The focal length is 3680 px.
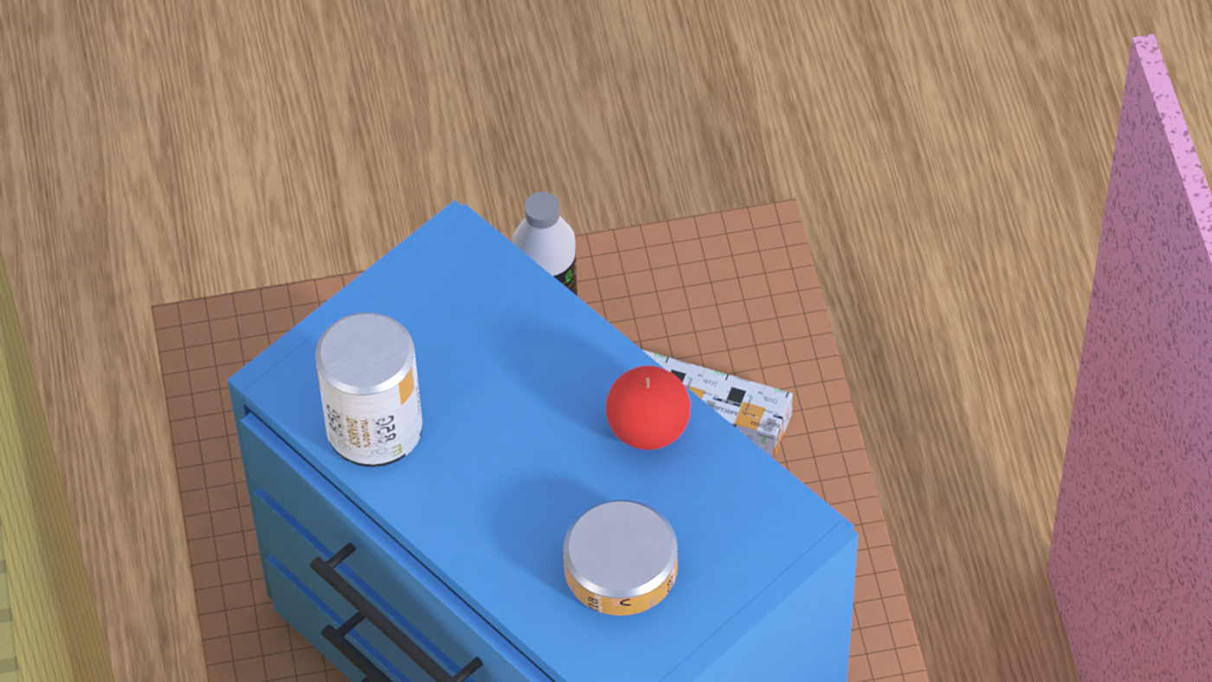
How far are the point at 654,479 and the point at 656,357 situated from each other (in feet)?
1.416

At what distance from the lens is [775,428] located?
10.466 feet

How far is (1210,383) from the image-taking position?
3.221m

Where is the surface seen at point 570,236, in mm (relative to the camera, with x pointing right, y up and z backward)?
(-31, 91, -3197)

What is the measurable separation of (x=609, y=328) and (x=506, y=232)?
1.454 meters

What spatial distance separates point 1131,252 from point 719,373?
1.487ft

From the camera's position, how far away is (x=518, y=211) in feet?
14.275

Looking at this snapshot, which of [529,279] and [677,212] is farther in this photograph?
[677,212]

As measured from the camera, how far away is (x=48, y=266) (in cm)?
431.9

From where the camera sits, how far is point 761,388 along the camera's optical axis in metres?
3.214

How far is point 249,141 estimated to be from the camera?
14.488 ft

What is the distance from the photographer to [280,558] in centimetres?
301.5

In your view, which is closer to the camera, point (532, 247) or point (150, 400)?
point (532, 247)

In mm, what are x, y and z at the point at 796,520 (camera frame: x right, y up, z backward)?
(144, -136, -2789)

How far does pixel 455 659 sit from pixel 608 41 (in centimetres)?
176.7

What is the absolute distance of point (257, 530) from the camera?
305.3 cm

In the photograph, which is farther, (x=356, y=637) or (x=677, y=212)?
(x=677, y=212)
